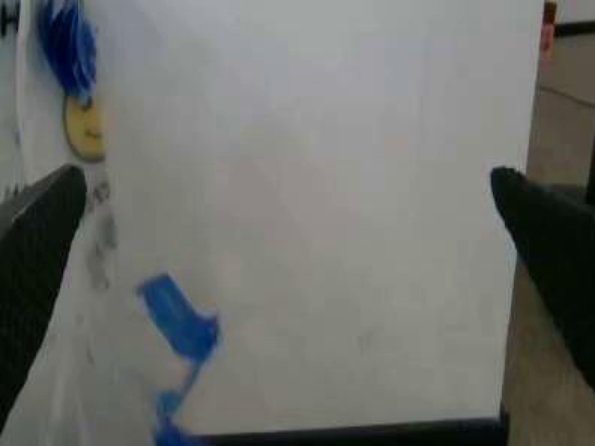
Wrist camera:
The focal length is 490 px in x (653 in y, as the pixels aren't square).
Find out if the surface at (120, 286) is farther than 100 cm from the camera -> no
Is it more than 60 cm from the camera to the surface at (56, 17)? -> no
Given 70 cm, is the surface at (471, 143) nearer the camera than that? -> yes
